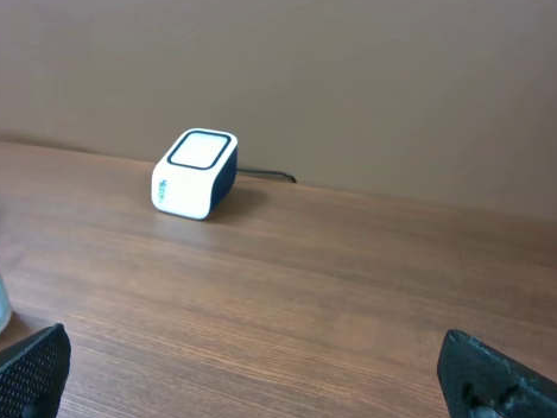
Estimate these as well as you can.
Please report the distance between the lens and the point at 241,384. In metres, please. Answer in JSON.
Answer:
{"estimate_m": 0.291}
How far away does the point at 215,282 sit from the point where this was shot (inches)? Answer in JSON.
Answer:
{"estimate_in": 15.6}
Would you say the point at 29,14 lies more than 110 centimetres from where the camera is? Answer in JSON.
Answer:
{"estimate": false}
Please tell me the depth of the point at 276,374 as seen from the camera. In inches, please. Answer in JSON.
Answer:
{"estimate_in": 11.9}
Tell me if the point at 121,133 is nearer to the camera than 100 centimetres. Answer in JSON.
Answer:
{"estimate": true}
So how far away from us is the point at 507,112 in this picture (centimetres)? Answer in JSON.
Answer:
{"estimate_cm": 52.6}
